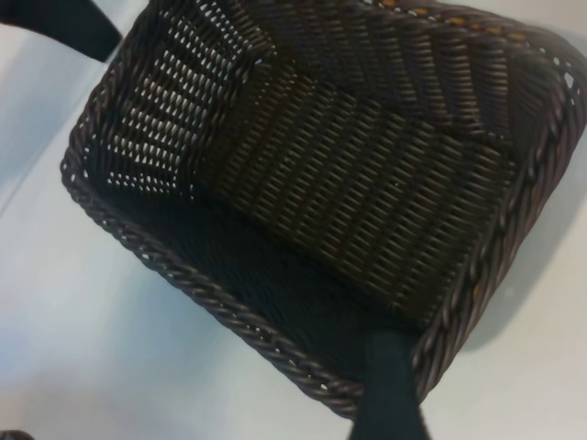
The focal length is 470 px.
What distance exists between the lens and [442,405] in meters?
0.28

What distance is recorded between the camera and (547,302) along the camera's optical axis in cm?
27.5

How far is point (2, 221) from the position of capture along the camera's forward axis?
537 millimetres

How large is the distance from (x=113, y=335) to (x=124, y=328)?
1.3cm

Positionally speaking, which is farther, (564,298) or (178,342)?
(178,342)

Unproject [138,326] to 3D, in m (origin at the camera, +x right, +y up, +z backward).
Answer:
(-0.135, -0.100, -0.403)

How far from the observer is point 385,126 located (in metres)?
0.34

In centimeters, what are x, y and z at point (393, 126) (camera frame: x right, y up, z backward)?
(6.8, 5.8, -33.3)

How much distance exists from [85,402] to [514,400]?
33.3 centimetres

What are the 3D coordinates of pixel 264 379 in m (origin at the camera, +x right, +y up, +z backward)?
(-0.023, -0.124, -0.342)

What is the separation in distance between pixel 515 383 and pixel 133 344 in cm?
29.2

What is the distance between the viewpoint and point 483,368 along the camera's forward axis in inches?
10.88

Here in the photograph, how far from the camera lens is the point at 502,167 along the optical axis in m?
0.29

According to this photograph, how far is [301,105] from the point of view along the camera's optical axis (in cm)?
37.3

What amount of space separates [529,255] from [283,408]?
19.2 cm

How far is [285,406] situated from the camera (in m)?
0.33

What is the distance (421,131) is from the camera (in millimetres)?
323

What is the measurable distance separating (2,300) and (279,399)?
0.34 meters
